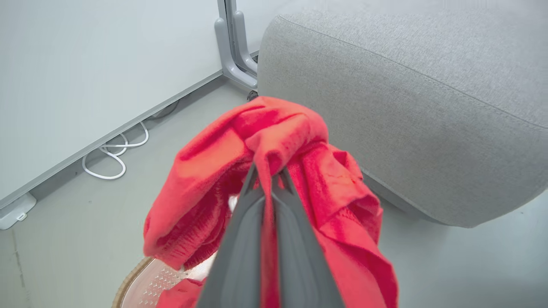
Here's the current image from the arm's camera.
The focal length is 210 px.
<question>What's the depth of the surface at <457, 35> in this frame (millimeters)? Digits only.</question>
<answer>309</answer>
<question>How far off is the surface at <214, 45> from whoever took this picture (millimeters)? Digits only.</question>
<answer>669</answer>
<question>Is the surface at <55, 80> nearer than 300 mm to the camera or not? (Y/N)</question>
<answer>N.</answer>
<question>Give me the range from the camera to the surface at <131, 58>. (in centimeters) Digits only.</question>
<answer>50.3</answer>
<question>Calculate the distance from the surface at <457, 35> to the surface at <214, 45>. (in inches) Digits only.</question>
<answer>24.2</answer>
